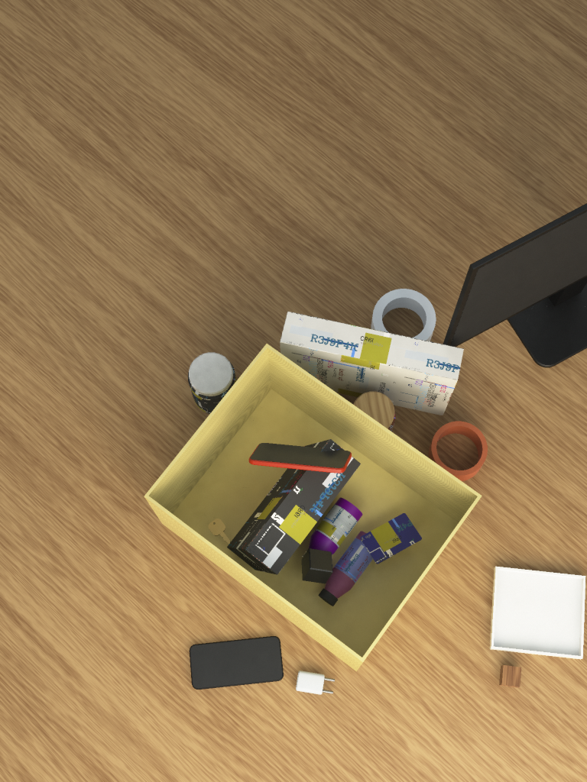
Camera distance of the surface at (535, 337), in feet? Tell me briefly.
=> Estimated at 6.5 ft.
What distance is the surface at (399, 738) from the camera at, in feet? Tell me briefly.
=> Depth: 5.9 ft.
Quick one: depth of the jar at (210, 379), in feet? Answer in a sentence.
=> It's roughly 6.0 ft from the lens.
